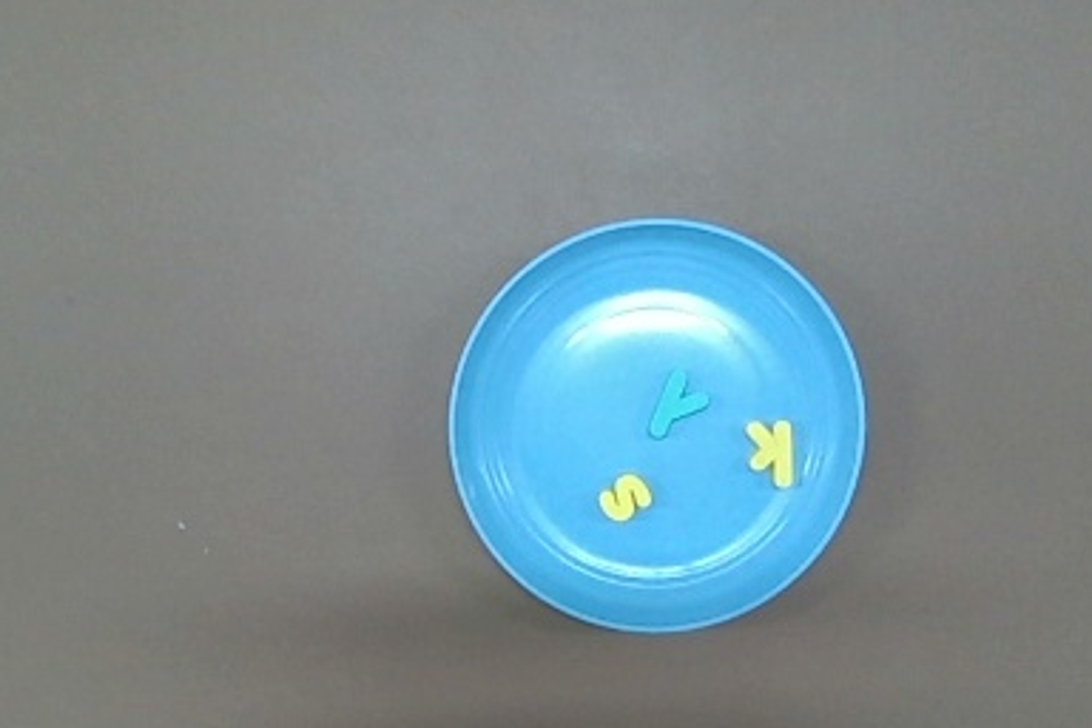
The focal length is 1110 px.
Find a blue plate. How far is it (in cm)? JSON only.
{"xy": [661, 399], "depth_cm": 54.0}
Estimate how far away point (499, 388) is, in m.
0.534
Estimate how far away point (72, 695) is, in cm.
57.8
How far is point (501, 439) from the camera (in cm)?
53.9
